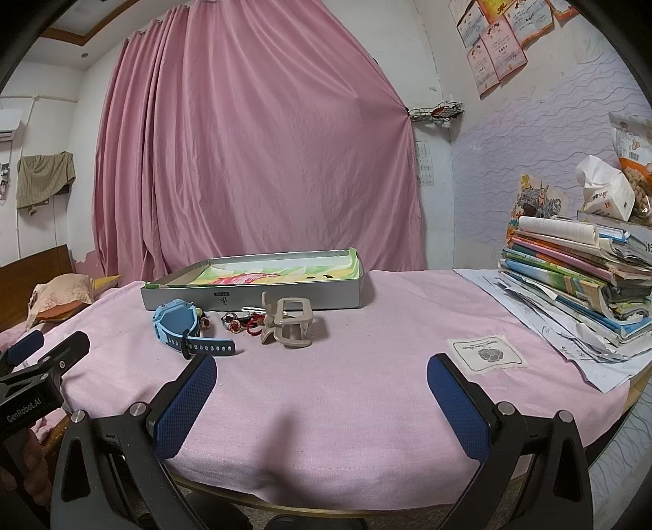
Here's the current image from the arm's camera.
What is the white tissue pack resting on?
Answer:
The stack of books and papers
Give me the depth of the pink-covered table @ [326, 387]. I need it in centimetres. No need to be exact. Number only.
Answer:
17
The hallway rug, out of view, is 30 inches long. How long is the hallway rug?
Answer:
30 inches
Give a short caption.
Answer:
Cloth-covered table in a curtained room
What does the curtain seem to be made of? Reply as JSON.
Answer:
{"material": "fabric"}
What's the distance between the surface at [439, 240] and the pink-covered table @ [326, 387]? I need it in centimetres. No need to be exact. Number only.
Answer:
138
